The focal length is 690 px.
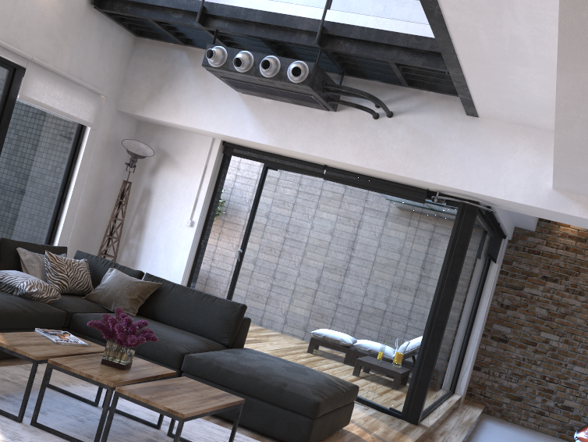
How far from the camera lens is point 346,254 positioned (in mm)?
6824

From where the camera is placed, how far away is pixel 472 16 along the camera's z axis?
3.66 m

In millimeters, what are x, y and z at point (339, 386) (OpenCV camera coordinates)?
(326, 1185, 4903)

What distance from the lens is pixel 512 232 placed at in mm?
8809

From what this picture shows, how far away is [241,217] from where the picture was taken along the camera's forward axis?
10.3 meters

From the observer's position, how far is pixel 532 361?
862 centimetres

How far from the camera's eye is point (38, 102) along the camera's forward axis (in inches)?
235

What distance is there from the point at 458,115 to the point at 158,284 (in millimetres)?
2832

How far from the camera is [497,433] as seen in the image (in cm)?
773

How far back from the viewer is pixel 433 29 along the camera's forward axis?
399 centimetres

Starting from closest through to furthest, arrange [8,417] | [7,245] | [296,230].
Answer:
[8,417]
[7,245]
[296,230]

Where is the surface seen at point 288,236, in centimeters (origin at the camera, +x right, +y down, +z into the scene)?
(-5, 16, 730)

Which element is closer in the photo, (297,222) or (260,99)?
(260,99)

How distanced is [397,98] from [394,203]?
3.65 ft

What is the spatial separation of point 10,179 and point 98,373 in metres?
3.06

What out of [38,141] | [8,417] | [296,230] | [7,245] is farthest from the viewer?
[296,230]

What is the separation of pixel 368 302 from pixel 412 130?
1.73 metres

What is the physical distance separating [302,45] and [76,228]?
9.50 ft

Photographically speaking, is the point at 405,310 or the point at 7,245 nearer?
the point at 7,245

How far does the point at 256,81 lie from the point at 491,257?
140 inches

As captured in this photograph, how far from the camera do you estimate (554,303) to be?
28.3ft

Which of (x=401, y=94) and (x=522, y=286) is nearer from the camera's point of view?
(x=401, y=94)

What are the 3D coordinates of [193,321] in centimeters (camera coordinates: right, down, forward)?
(-79, 79, 545)
